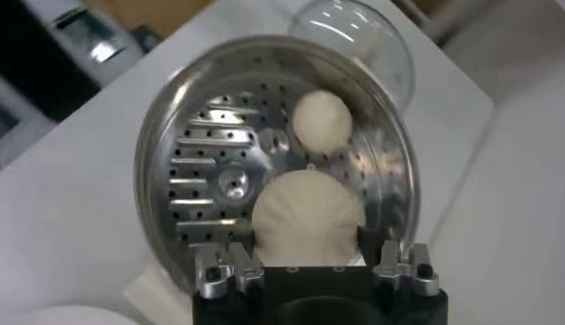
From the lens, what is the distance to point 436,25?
1.475 m

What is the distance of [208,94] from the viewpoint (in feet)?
1.266

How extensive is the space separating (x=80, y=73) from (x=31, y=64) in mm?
124

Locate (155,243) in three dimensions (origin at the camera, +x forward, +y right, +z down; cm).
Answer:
(27.3, -10.7, 6.8)

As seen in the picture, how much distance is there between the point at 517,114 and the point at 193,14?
125.2 cm

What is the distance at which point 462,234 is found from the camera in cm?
54.0

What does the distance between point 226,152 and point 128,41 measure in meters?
0.916

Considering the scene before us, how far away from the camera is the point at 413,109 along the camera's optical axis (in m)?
0.664

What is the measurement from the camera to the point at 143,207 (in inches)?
11.19

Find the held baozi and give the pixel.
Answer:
[307, 217]

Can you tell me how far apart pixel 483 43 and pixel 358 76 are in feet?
3.587

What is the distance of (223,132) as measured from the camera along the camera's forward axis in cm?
38.4

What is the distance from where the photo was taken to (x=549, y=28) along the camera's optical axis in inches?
32.20

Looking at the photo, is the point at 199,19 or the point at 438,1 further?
the point at 438,1

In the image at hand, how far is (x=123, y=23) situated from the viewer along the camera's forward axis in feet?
4.201

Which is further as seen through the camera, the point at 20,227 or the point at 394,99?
the point at 394,99

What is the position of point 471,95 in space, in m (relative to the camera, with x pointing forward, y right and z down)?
(0.725, 0.438, -0.156)

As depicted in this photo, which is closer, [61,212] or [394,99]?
[61,212]
